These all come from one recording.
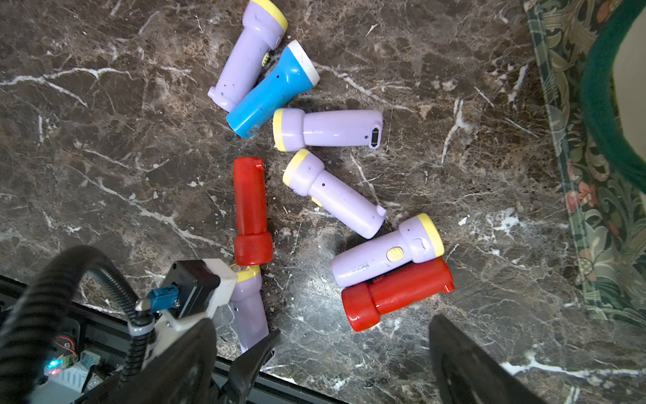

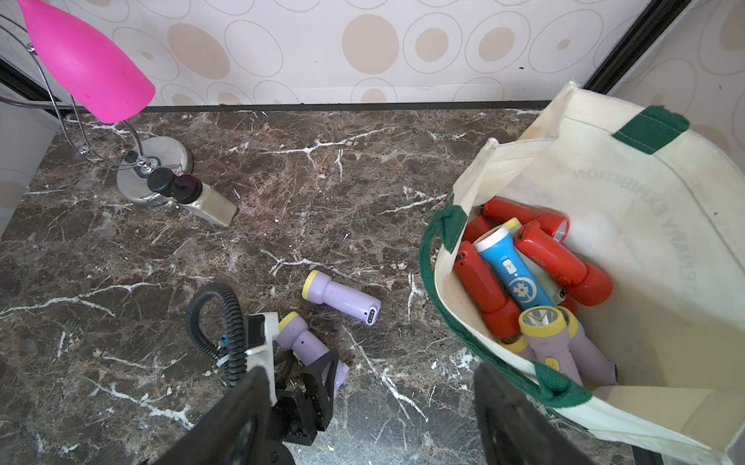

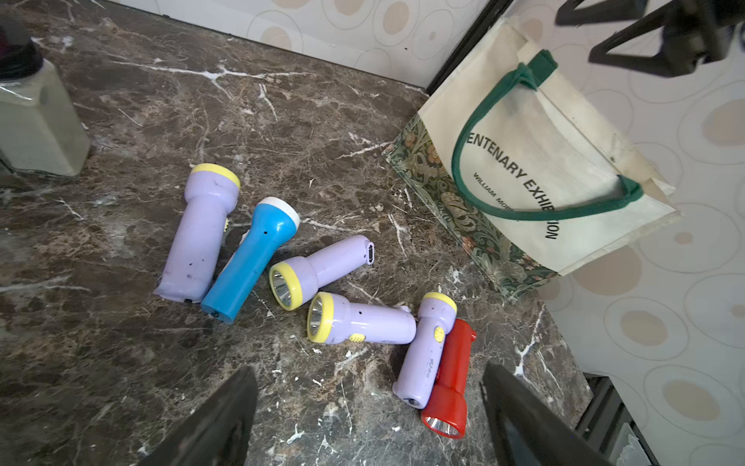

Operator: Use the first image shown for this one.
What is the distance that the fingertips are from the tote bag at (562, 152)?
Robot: 31.3 centimeters
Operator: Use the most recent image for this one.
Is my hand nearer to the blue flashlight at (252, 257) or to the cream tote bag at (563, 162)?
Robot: the blue flashlight
